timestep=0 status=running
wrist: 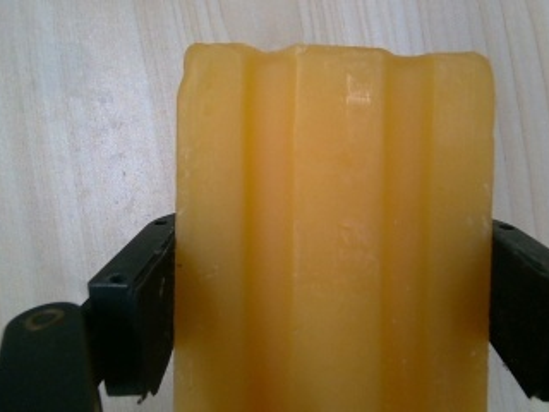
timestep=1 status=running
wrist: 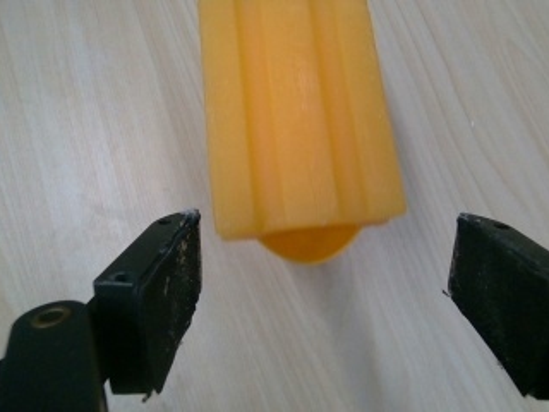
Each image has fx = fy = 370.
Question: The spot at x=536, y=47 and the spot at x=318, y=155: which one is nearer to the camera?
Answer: Pretty sure it's the spot at x=318, y=155.

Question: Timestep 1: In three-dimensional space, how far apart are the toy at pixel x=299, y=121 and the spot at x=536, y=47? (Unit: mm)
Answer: It's about 220 mm.

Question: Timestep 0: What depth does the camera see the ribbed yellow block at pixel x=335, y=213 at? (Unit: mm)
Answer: Estimated at 75 mm.

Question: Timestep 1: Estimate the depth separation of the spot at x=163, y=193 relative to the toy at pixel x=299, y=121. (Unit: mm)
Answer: Approximately 84 mm.

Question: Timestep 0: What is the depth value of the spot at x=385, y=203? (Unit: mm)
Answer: 75 mm, roughly.

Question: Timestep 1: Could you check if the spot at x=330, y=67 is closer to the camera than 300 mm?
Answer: Yep

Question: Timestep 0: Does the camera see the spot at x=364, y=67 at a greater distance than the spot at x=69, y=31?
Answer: Nope

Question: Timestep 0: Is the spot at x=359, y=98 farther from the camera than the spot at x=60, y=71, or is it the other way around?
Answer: My answer is the spot at x=60, y=71.

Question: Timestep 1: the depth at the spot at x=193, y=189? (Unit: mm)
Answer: Roughly 225 mm.

